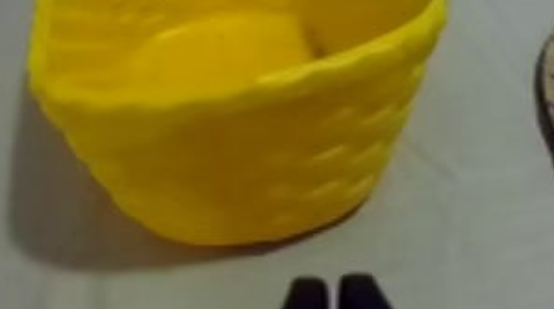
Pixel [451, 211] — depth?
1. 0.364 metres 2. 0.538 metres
1

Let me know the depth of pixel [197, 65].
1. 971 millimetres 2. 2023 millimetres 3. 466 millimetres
3

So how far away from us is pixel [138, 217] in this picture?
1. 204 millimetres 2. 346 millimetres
2

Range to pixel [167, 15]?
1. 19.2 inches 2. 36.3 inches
1

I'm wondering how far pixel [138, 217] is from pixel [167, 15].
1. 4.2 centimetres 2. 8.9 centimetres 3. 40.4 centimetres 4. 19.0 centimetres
4

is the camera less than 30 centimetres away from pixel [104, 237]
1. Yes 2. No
2

